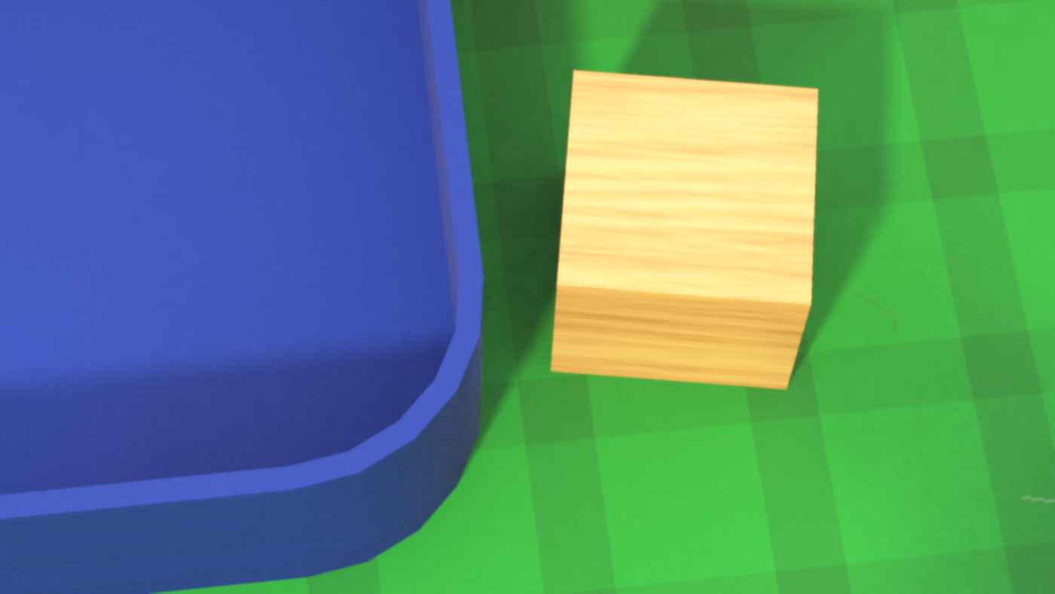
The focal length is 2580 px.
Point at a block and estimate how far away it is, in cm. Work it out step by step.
Pixel: (686, 230)
Edges: (677, 380), (700, 80)
Span in the image = √((700 - 677)² + (380 - 80)²) = 301 px
True span ≈ 6.0 cm
Depth = focal length · true span / span in the image = 2580 · 6.0 / 301 = 51.4 cm
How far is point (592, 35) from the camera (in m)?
0.547
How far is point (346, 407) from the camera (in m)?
0.507
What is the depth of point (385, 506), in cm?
47.6
